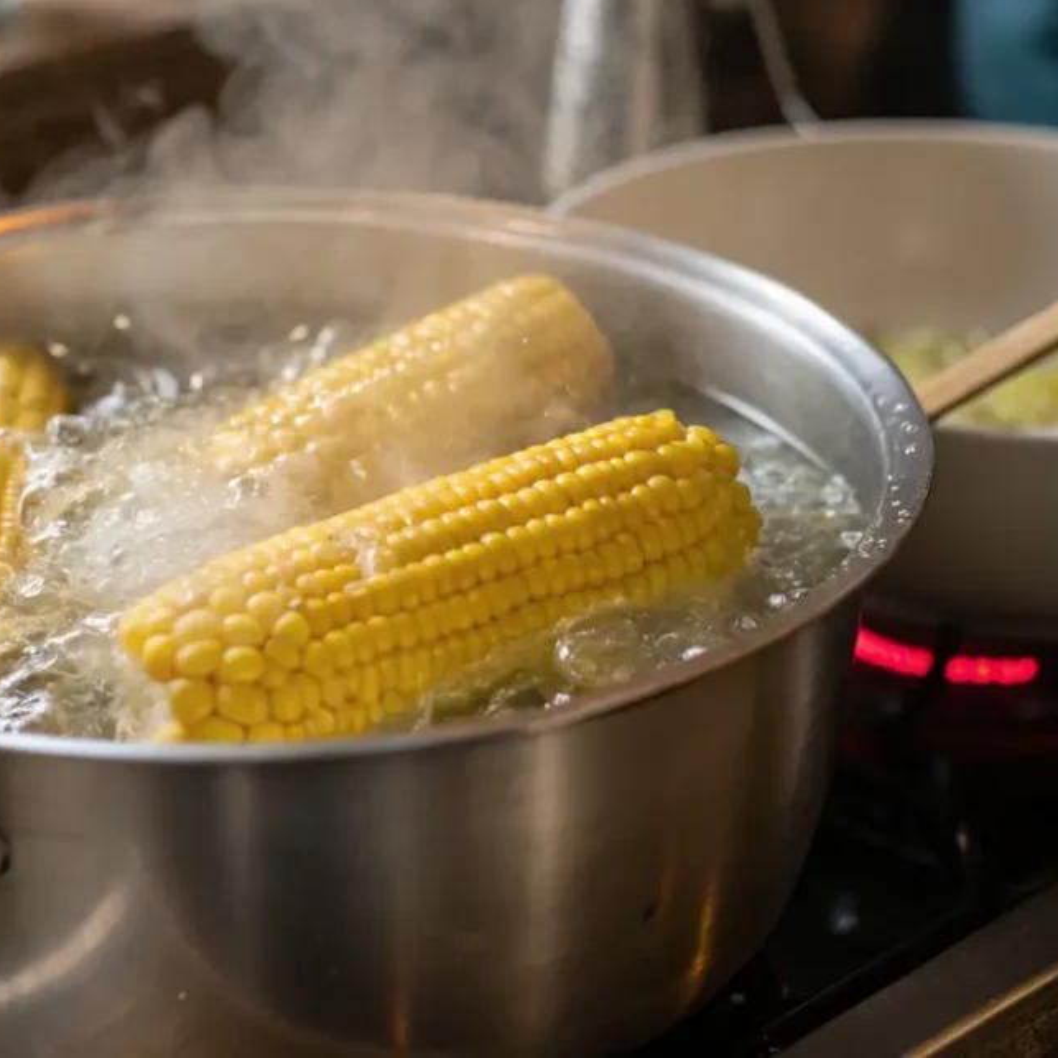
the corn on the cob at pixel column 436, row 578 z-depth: 588 mm
